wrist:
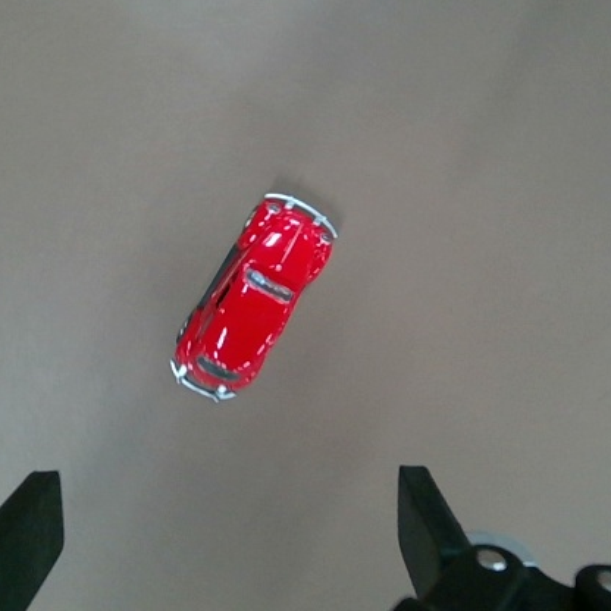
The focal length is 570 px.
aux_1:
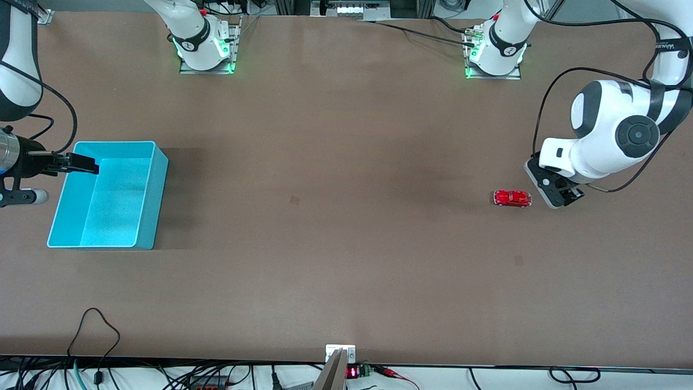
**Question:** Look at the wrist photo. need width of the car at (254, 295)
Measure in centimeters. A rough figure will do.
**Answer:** About 4 cm.

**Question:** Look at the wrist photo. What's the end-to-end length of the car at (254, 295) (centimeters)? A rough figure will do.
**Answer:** About 13 cm.

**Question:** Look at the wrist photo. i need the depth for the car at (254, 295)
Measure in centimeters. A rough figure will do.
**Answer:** About 28 cm.

